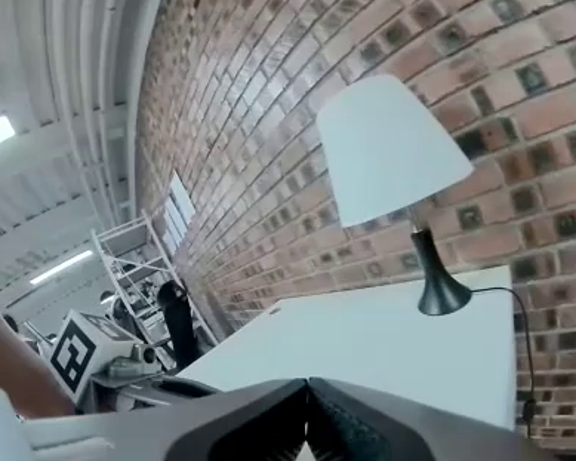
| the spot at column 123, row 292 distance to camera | 1.981 meters |
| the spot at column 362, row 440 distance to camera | 0.052 meters |
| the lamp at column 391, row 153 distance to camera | 0.245 meters |
